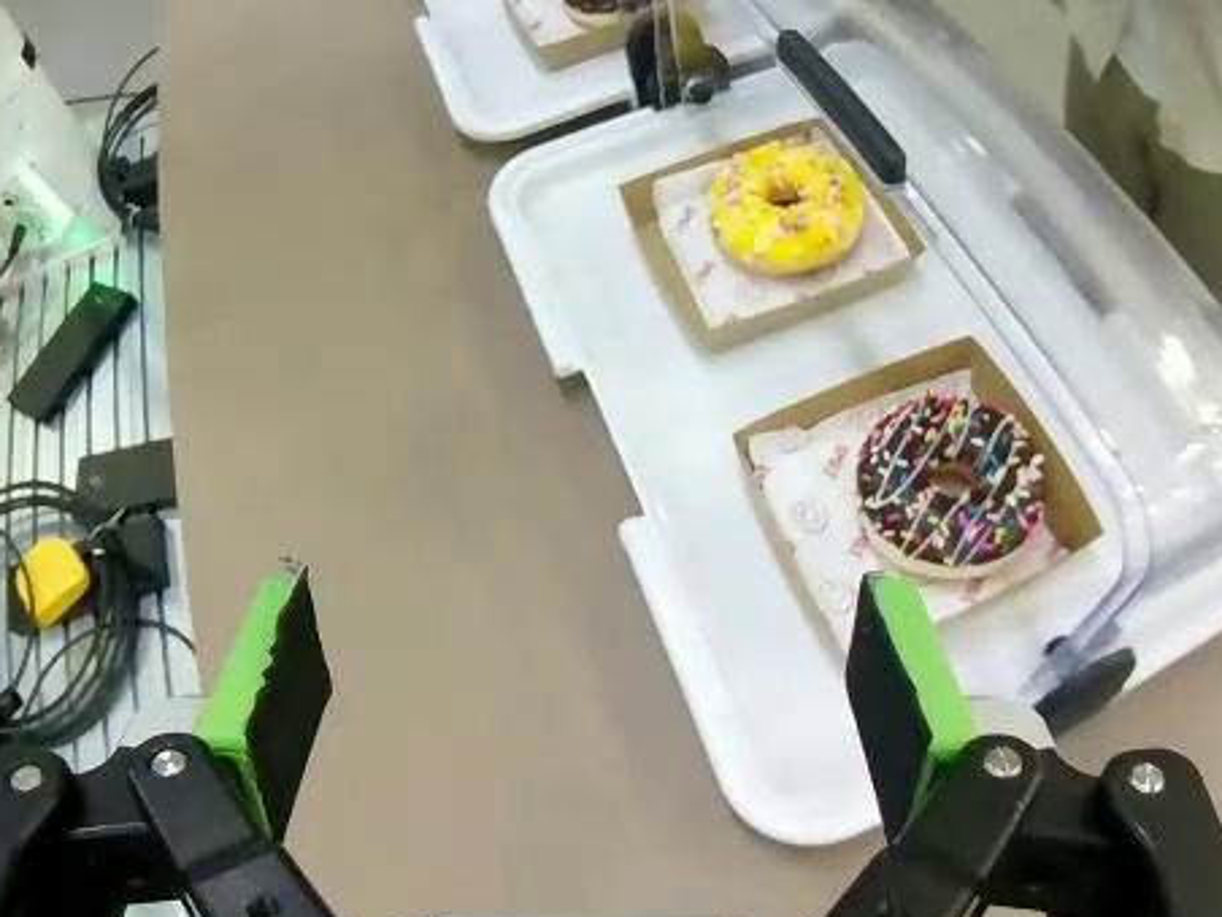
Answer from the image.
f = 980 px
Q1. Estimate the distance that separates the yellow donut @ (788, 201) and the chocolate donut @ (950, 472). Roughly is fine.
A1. About 21 centimeters.

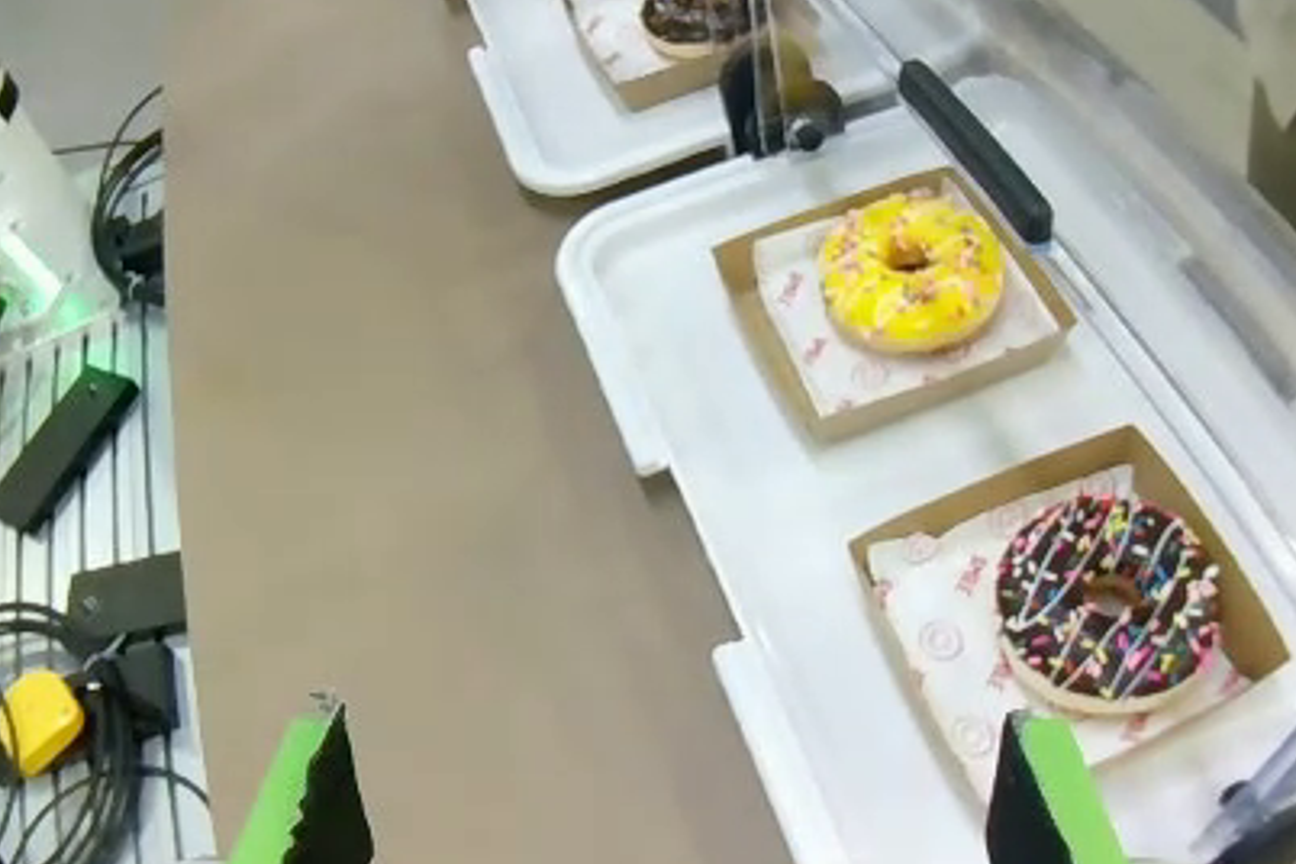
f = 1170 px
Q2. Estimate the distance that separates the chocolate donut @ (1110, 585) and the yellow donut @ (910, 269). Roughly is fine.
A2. About 21 centimeters.

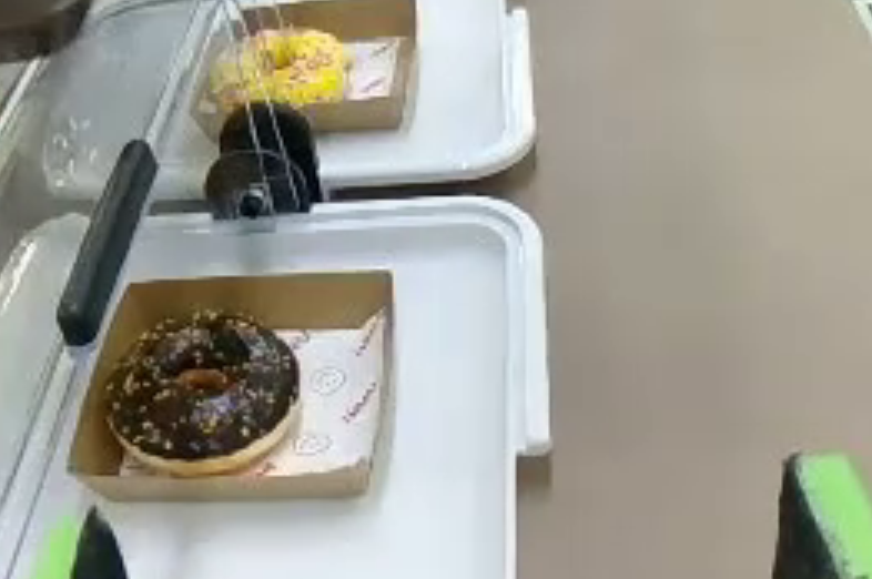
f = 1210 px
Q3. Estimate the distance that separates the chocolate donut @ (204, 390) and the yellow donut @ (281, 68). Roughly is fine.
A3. About 28 centimeters.

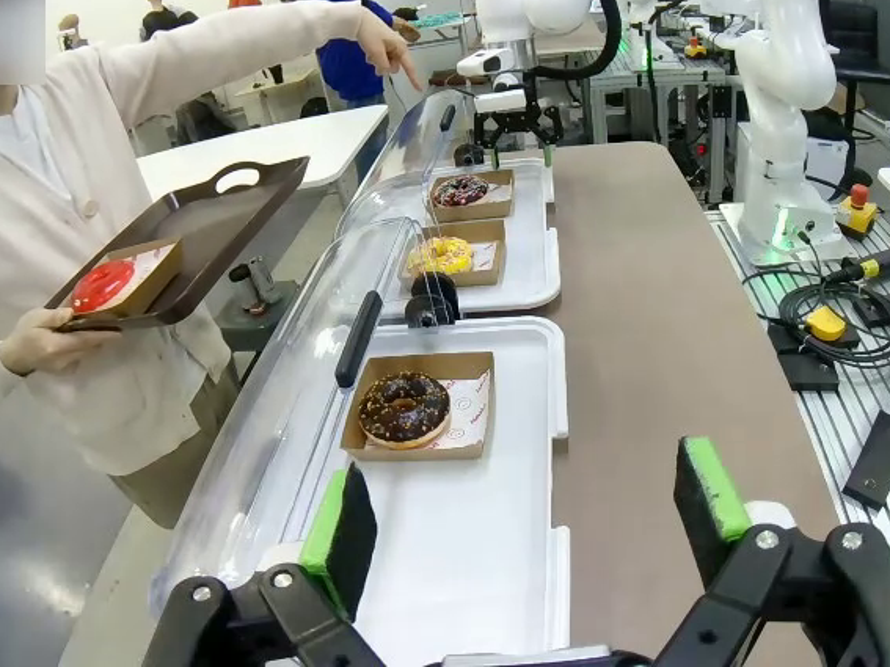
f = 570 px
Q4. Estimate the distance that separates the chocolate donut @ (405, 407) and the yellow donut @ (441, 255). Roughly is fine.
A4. About 28 centimeters.

